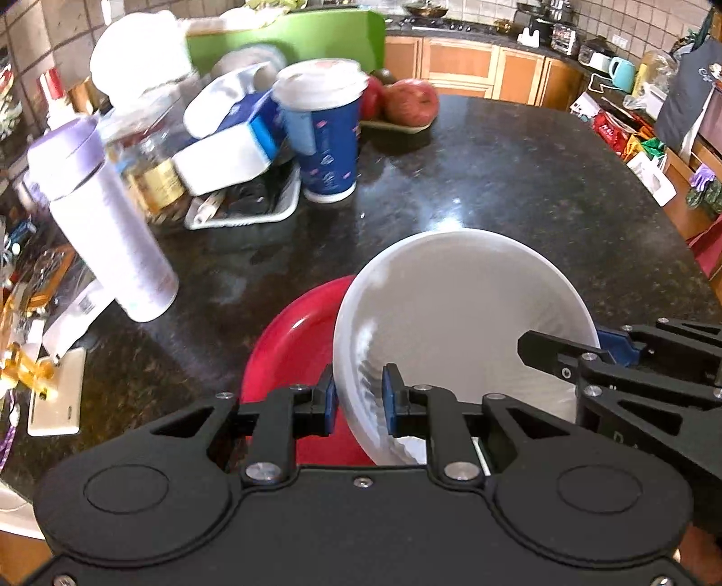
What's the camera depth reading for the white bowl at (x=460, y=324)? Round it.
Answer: 18 cm
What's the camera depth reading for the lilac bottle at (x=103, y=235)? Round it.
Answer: 20 cm
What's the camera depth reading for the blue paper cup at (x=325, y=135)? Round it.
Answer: 30 cm
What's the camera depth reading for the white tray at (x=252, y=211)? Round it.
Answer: 33 cm
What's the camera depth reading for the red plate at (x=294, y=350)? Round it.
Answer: 24 cm
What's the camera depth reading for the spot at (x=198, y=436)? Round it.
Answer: 7 cm
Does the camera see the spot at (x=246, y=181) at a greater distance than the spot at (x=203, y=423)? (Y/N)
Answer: Y
